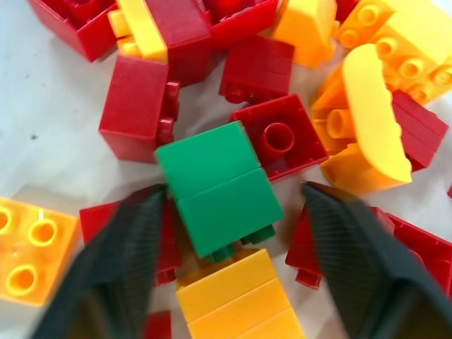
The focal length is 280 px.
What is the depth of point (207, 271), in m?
0.10
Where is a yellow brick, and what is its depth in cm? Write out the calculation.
Position in the image: (215, 289)
Endpoints: (179, 303), (270, 258)
Size in the image = √((270 − 179)² + (303 − 258)²) = 102 px
Real size ≈ 3.3 cm
Distance from the camera = focal length × real size ÷ size in the image = 280 × 3.3 ÷ 102 = 9.1 cm
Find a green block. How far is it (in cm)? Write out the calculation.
Position in the image: (198, 162)
Endpoints: (165, 175), (250, 143)
Size in the image = √((250 − 165)² + (175 − 143)²) = 91 px
Real size ≈ 3.1 cm
Distance from the camera = focal length × real size ÷ size in the image = 280 × 3.1 ÷ 91 = 9.5 cm
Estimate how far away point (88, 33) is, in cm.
10.4
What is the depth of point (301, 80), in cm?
13.1
